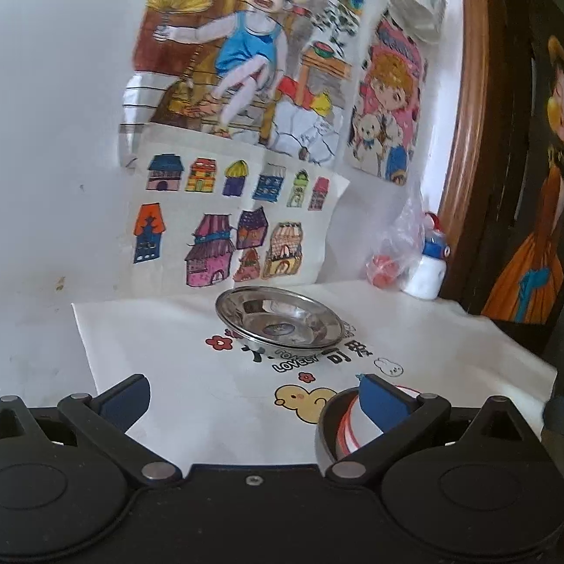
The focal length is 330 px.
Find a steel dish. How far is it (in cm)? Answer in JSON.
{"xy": [278, 317], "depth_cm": 43.5}
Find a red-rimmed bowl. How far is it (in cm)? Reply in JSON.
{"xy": [346, 427], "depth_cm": 19.8}
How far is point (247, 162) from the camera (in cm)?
43.5
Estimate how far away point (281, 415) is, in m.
0.28
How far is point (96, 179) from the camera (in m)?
0.33
